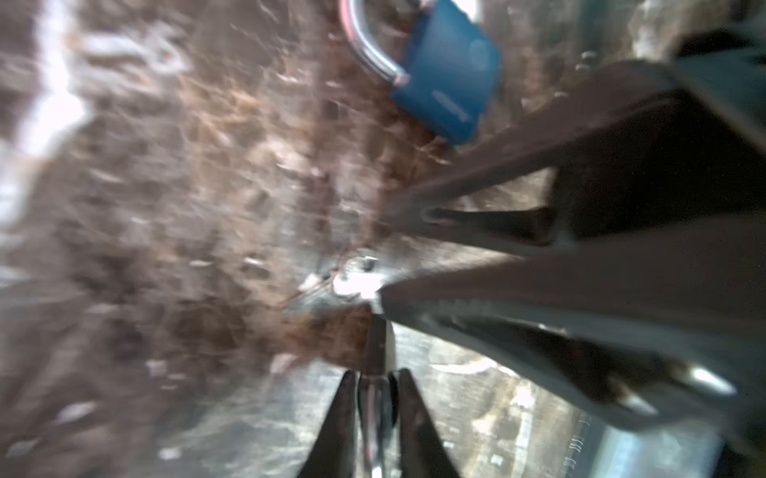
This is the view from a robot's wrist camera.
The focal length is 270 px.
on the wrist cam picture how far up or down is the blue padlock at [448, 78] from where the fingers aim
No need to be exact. In the gripper's frame, the blue padlock at [448, 78] sits relative to its pointing line, up or down, at 0.09 m up.
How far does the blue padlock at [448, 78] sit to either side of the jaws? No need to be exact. Compared with the fingertips, the blue padlock at [448, 78] sits off to the side by 0.03 m right.
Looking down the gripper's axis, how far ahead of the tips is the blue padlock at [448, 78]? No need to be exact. Measured along the approach axis, the fingertips are short of the blue padlock at [448, 78] by 0.04 m.
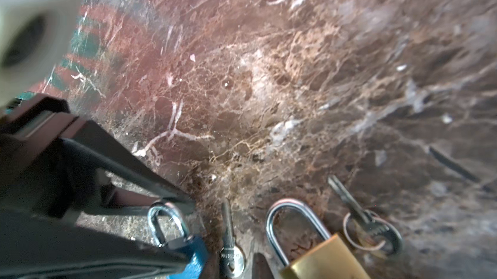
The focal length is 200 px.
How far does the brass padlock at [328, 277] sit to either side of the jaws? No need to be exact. Compared with the fingertips, the brass padlock at [328, 277] sits off to the side by 0.04 m right.
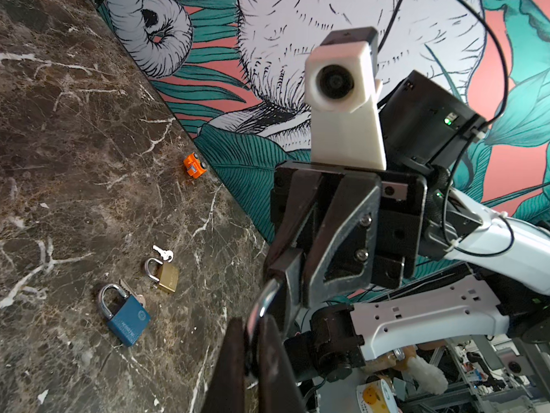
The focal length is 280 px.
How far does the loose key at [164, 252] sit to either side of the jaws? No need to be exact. Compared with the fingertips, the loose key at [164, 252] sits off to the side by 0.12 m left.
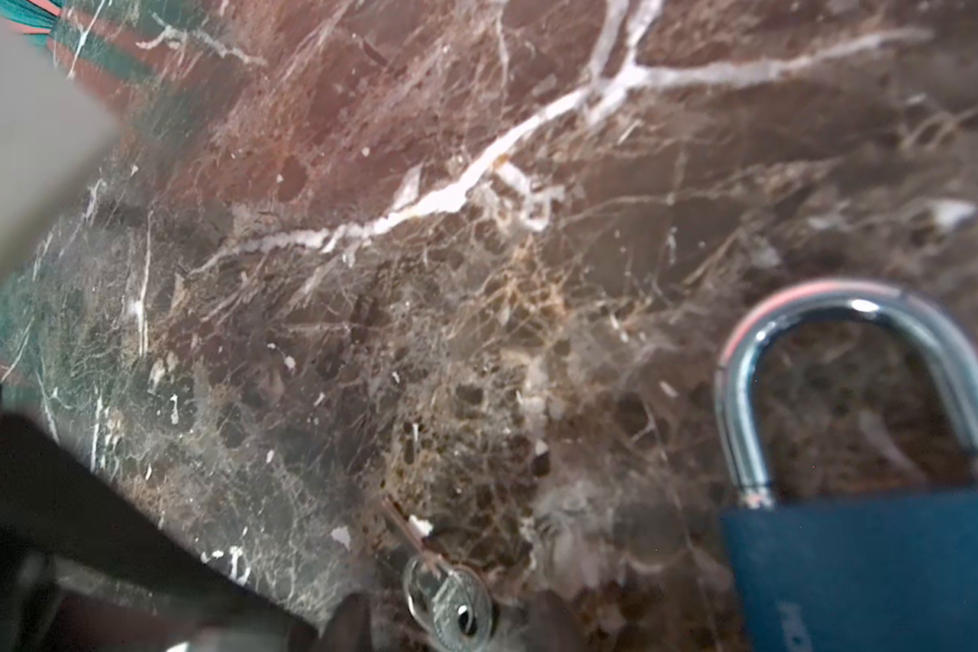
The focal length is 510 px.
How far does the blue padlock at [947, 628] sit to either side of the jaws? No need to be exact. Compared with the fingertips, the blue padlock at [947, 628] sits off to the side by 0.06 m right.
